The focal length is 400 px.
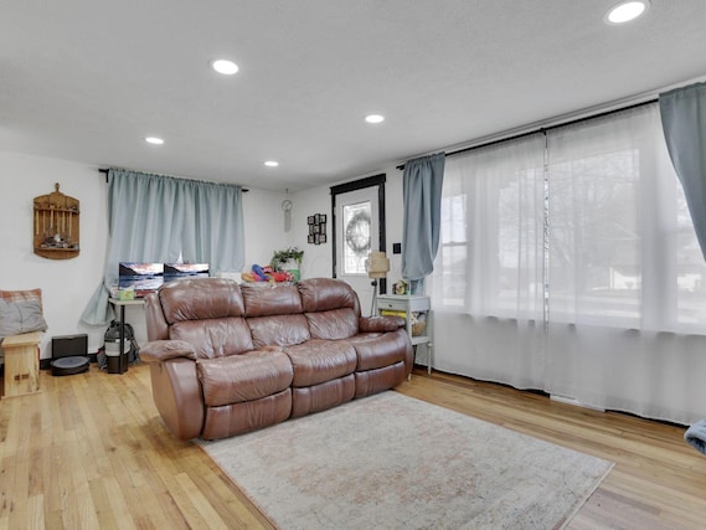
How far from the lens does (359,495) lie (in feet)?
6.42

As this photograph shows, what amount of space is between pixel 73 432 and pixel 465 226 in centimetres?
358

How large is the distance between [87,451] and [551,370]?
3.42m

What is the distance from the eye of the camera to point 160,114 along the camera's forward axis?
10.3 feet

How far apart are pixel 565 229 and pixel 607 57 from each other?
1.32m

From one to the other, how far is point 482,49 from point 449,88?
0.50 metres

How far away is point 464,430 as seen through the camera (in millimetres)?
2686

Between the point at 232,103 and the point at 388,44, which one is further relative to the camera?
the point at 232,103

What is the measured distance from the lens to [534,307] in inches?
134

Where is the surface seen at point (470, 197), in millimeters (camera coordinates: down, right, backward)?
(-660, 1165, -3861)

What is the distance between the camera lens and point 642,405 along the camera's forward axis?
283 centimetres

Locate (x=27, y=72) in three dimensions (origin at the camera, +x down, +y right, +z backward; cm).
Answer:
(-117, -198, -248)

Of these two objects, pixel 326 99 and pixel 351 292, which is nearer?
pixel 326 99

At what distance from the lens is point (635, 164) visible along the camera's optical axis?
281 cm

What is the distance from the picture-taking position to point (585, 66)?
2346mm

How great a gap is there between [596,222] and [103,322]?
5166mm

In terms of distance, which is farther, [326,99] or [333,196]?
[333,196]

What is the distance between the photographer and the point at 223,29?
2.01 meters

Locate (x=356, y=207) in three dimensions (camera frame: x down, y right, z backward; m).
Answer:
(-0.77, 0.06, -5.32)

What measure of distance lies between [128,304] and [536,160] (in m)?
4.56

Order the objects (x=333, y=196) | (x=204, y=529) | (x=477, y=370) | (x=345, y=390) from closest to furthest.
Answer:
(x=204, y=529) → (x=345, y=390) → (x=477, y=370) → (x=333, y=196)

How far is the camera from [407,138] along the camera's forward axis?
3723 millimetres

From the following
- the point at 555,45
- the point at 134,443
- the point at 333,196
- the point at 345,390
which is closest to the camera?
the point at 555,45
